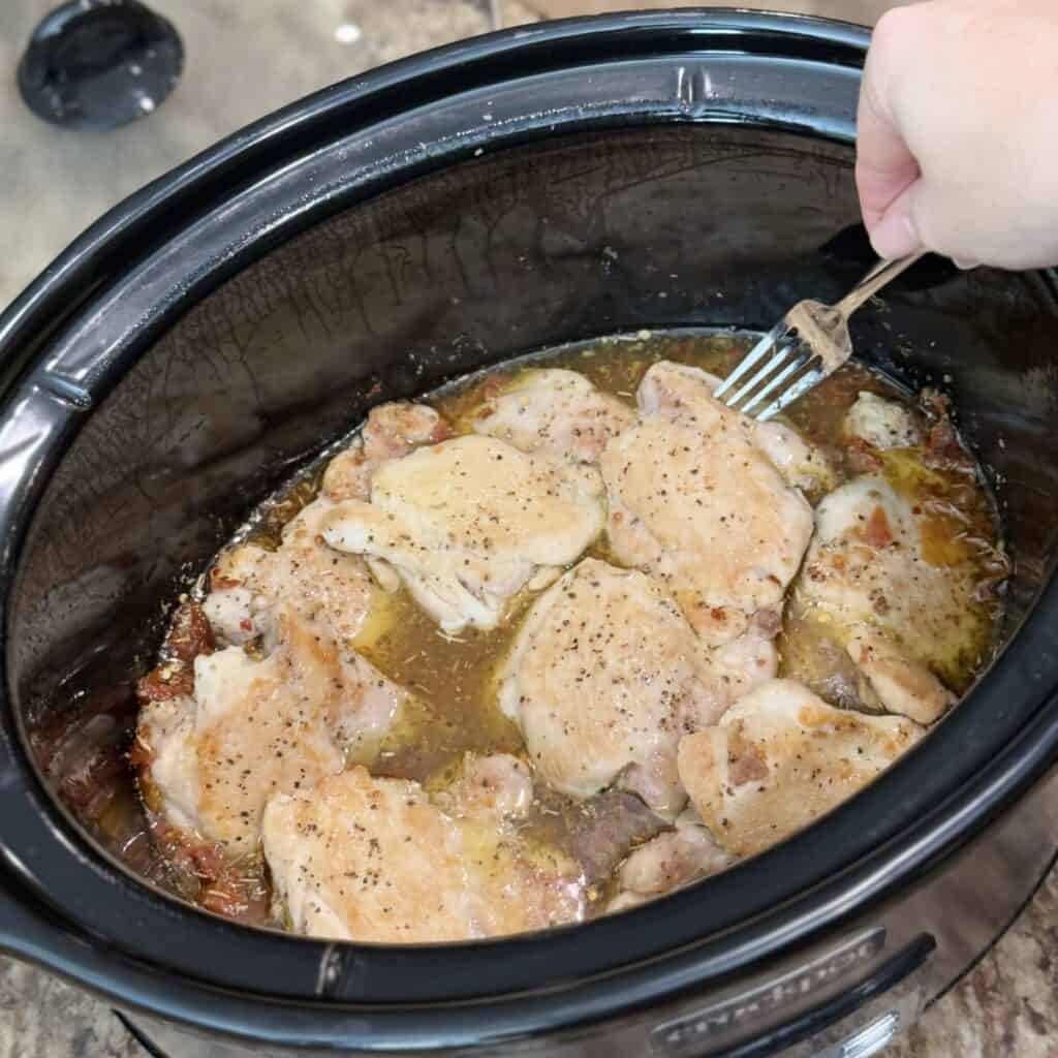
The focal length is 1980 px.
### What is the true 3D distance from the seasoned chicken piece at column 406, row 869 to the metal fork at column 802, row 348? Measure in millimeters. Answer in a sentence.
The direct distance between the seasoned chicken piece at column 406, row 869 and the metal fork at column 802, row 348 works out to 211 millimetres.

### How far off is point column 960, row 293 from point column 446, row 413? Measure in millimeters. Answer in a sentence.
A string stretched from point column 446, row 413 to point column 960, row 293 would measure 178 millimetres.

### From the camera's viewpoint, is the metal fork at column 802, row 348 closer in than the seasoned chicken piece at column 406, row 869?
Nope.

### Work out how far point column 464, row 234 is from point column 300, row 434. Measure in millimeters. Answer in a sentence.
Between point column 464, row 234 and point column 300, row 434, the distance is 88 millimetres.

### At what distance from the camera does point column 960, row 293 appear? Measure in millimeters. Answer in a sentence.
In camera coordinates, point column 960, row 293 has a depth of 600 millimetres.

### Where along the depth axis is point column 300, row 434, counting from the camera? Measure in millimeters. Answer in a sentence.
Along the camera's viewing axis, point column 300, row 434 is 655 millimetres out.

